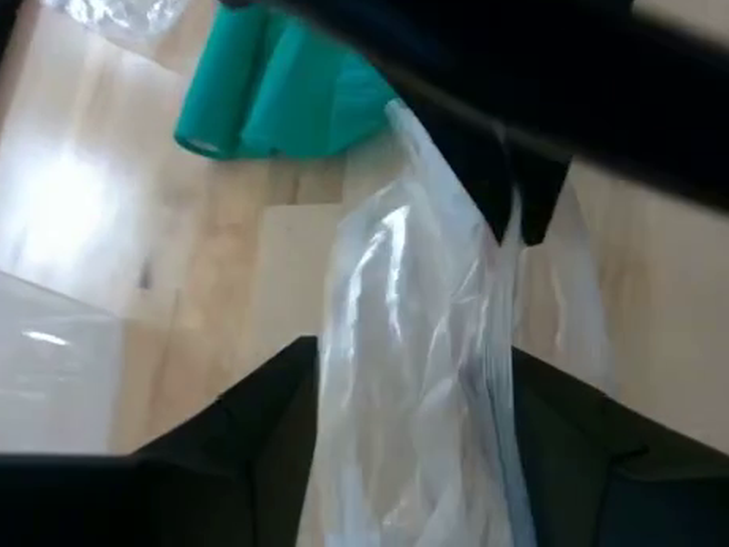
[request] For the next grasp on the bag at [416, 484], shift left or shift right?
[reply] right
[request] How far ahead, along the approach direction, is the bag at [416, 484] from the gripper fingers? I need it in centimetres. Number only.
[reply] 5.6
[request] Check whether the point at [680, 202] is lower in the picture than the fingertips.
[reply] no
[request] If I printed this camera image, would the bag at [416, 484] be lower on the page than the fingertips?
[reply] yes
